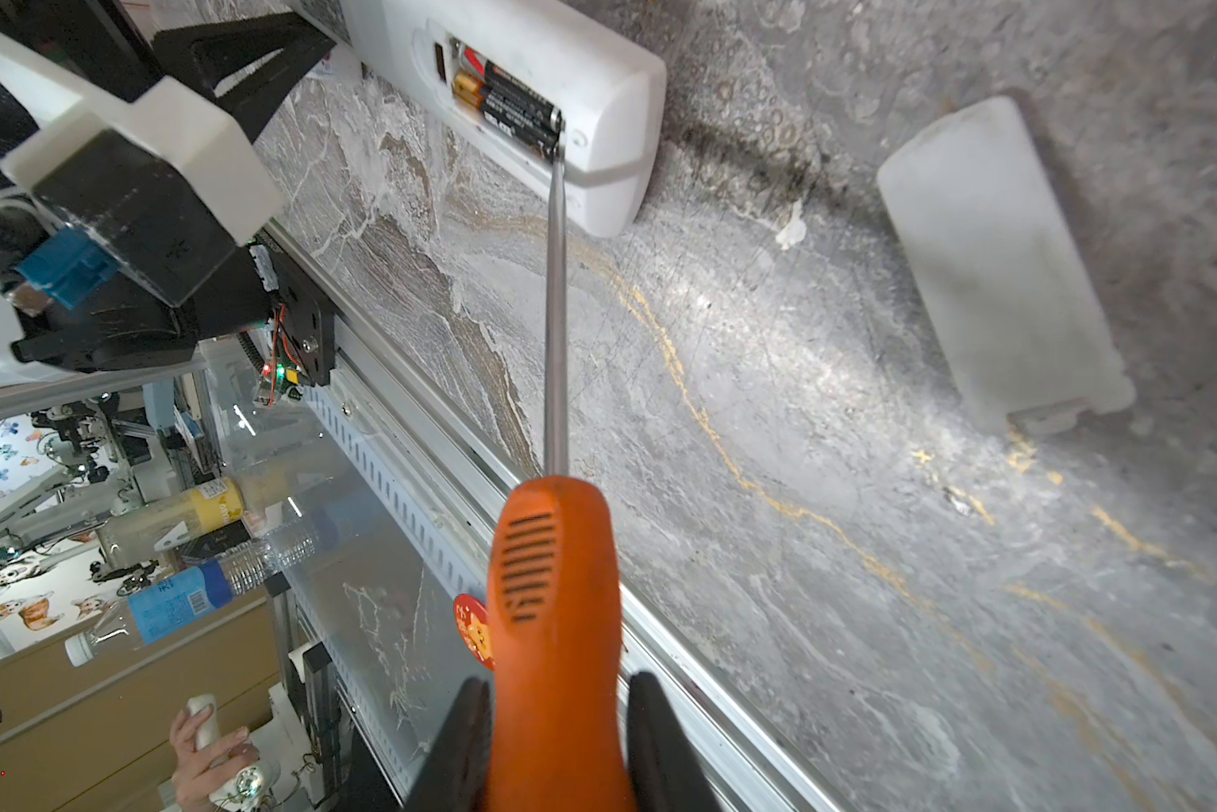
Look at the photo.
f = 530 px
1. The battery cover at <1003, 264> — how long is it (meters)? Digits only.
0.062
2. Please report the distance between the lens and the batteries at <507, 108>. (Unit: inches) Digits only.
6.1
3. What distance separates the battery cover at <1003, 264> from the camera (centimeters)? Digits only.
10.4
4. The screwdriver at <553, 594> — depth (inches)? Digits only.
3.0
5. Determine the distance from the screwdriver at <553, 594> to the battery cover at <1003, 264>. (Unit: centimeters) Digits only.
10.5
